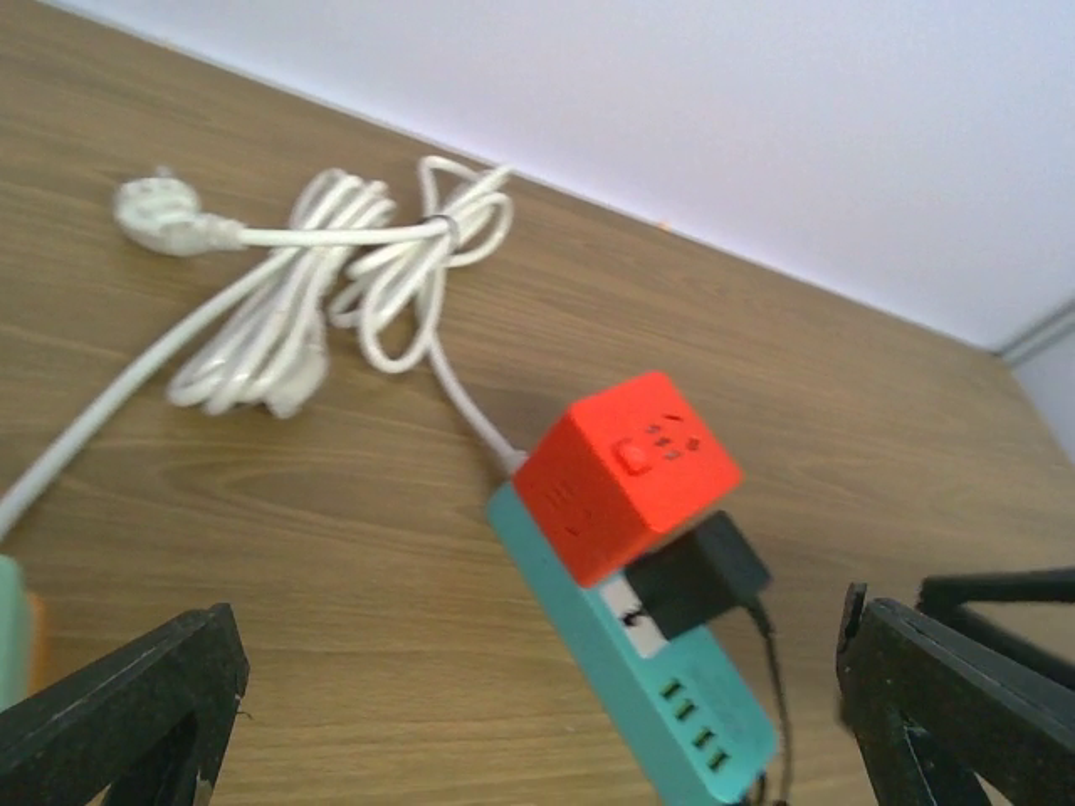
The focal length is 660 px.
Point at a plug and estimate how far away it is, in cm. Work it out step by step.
Pixel: (158, 214)
Endpoints: (118, 192), (234, 249)
Size in the image = √((234 − 118)² + (249 − 192)²) = 129 px
Physical size ≈ 5.6 cm
Distance from the camera = focal length × physical size / size in the image = 660 × 5.6 / 129 = 28.7 cm
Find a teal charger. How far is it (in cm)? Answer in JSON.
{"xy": [684, 712], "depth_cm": 26.6}
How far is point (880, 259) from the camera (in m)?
0.669
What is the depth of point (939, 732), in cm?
7.3
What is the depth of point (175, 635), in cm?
8.1
